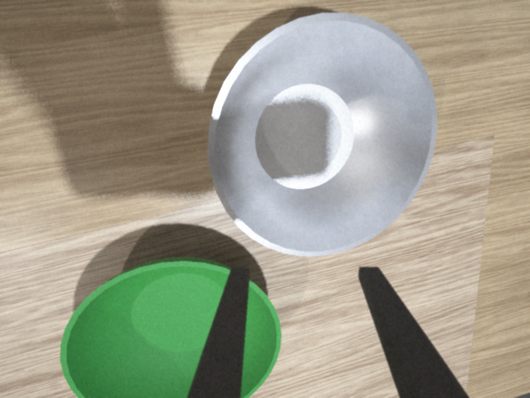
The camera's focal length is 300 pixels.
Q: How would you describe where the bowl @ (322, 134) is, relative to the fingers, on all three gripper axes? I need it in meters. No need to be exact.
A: The bowl @ (322, 134) is 0.02 meters to the right, 0.02 meters up and 0.10 meters forward.
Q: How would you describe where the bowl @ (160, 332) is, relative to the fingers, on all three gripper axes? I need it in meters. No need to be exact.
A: The bowl @ (160, 332) is 0.09 meters to the left, 0.11 meters down and 0.06 meters forward.
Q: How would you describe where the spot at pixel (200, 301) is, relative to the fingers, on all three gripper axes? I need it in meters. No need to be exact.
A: The spot at pixel (200, 301) is 0.06 meters to the left, 0.09 meters down and 0.07 meters forward.
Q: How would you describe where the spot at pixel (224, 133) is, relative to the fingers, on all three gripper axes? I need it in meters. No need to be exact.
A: The spot at pixel (224, 133) is 0.03 meters to the left, 0.03 meters up and 0.07 meters forward.
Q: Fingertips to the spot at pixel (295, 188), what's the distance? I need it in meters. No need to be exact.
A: Around 0.10 meters to the spot at pixel (295, 188).
